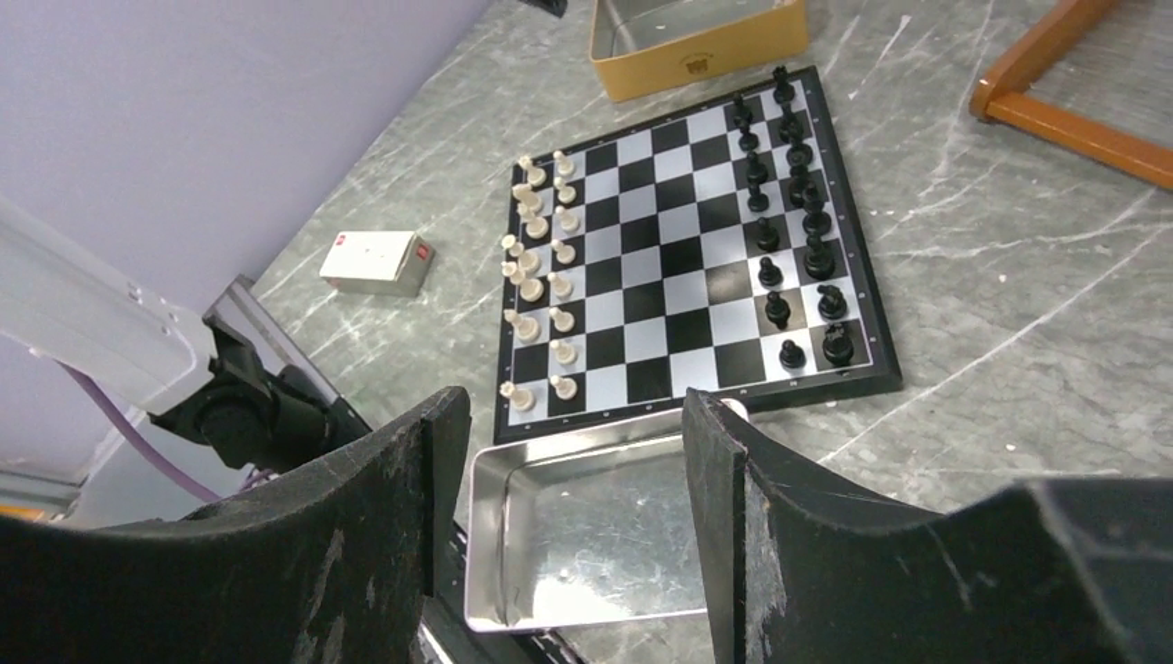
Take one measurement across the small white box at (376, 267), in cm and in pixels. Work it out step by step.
Physical size ~ 6.0 cm
Edges: (374, 293), (379, 232)
Apparent size = sqrt((379 - 374)**2 + (293 - 232)**2) = 61 px
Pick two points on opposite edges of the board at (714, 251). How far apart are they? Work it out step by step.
Physical size ~ 28.3 cm
Edges: (503, 287), (861, 227)
Apparent size = sqrt((861 - 503)**2 + (287 - 227)**2) = 363 px
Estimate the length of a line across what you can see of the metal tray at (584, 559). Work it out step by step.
Physical size ~ 12.4 cm
Edges: (562, 434), (586, 625)
Apparent size = sqrt((586 - 562)**2 + (625 - 434)**2) = 193 px
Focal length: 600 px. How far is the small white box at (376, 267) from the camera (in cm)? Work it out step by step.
Distance = focal length * physical size / apparent size = 600 * 6.0 / 61 = 59.0 cm
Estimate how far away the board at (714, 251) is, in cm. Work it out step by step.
Distance = focal length * physical size / apparent size = 600 * 28.3 / 363 = 46.8 cm
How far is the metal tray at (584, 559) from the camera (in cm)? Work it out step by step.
Distance = focal length * physical size / apparent size = 600 * 12.4 / 193 = 38.5 cm
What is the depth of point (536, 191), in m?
0.555
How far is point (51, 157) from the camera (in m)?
0.554
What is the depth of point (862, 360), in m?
0.368
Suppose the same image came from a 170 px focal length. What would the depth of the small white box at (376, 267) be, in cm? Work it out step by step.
Distance = focal length * physical size / apparent size = 170 * 6.0 / 61 = 16.7 cm
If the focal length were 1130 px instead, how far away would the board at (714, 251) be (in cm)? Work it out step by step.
Distance = focal length * physical size / apparent size = 1130 * 28.3 / 363 = 88.1 cm
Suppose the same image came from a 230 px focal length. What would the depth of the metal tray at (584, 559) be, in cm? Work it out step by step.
Distance = focal length * physical size / apparent size = 230 * 12.4 / 193 = 14.8 cm
